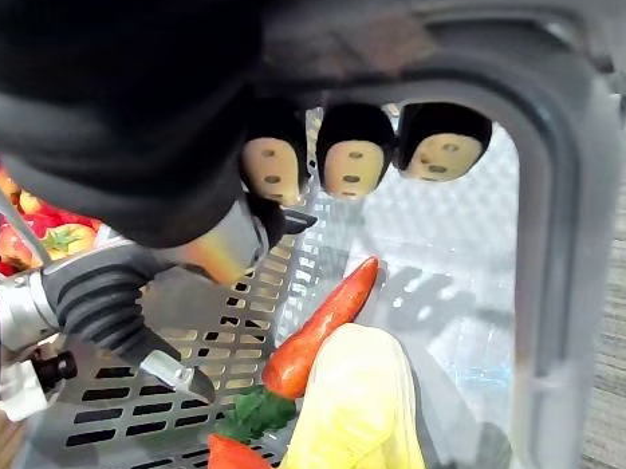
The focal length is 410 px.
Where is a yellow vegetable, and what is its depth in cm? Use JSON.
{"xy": [358, 468], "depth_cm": 25.3}
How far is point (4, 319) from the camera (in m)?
0.227
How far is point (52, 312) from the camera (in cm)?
23.3
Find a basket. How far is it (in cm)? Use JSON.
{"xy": [117, 448], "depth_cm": 28.4}
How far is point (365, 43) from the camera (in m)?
0.060
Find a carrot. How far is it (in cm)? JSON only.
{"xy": [287, 369], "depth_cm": 34.4}
